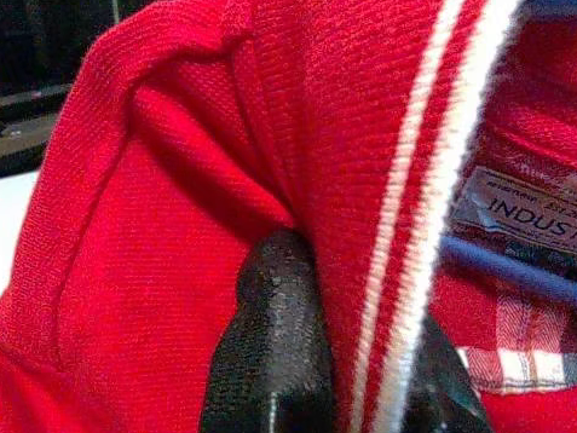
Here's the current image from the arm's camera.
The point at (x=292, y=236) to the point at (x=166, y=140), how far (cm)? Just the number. 3.3
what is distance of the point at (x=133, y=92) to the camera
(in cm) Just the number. 9.0
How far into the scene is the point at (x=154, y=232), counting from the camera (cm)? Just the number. 10.3
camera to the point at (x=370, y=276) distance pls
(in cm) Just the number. 5.9
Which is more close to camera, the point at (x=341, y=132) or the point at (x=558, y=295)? point at (x=341, y=132)
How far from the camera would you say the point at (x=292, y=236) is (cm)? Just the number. 9.0
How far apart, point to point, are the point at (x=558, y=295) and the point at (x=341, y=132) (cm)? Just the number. 6.8
